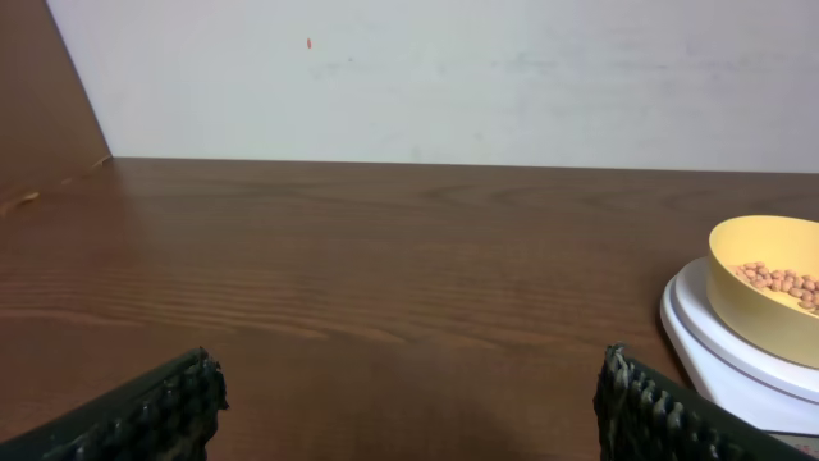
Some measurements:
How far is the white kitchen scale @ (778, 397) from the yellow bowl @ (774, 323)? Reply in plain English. The actual distance between the white kitchen scale @ (778, 397) and the yellow bowl @ (774, 323) is close to 1.8 inches.
